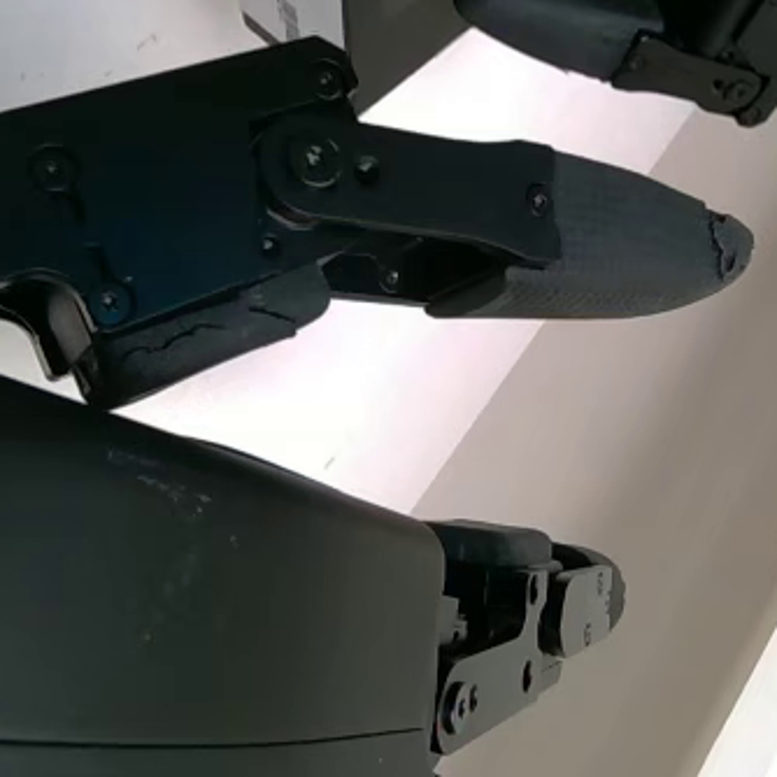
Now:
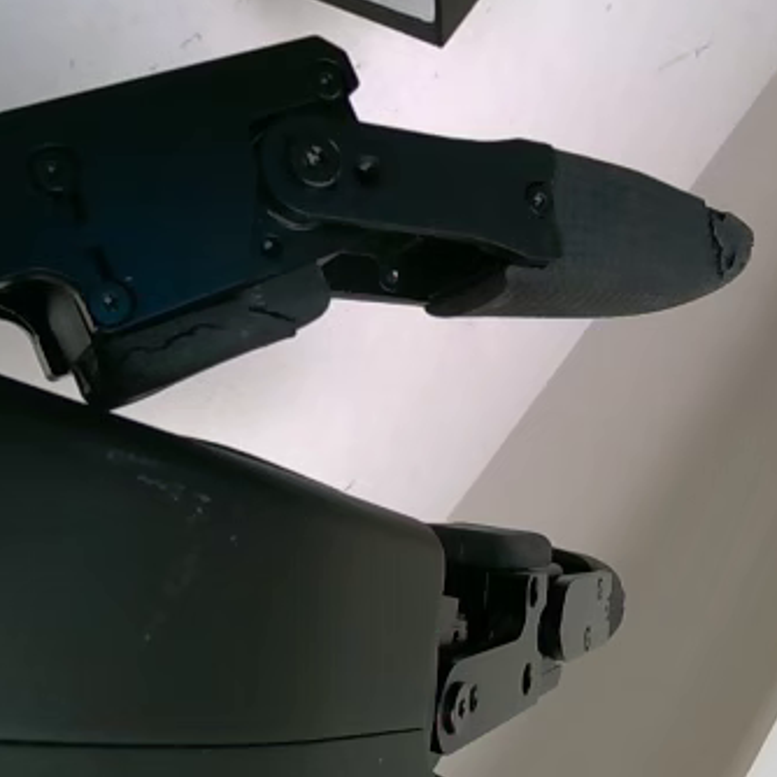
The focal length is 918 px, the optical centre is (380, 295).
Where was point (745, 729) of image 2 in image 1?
[727, 674]
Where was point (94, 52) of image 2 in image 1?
[45, 62]
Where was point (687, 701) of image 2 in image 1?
[671, 649]
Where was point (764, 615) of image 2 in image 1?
[744, 564]
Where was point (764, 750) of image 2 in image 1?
[743, 698]
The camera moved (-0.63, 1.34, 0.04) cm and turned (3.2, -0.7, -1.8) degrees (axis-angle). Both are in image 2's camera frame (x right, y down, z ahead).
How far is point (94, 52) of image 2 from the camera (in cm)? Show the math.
Match in image 1: (45, 62)
Lens distortion: small
Without the rotation = (45, 62) rotated by (-3.2, 0.7, 1.8) degrees = (68, 107)
Shift in y = 107 - 52 = 55 px
Pixels from centre = 107 - 295 = -188 px
Depth = (focal length * move down - pixels from centre * move ahead) / shift = (918 * 1.34 - (-188) * 0.04) / 55 = (1230.12 - (-7.52)) / 55 = 1237.64 / 55 = 22.5 cm
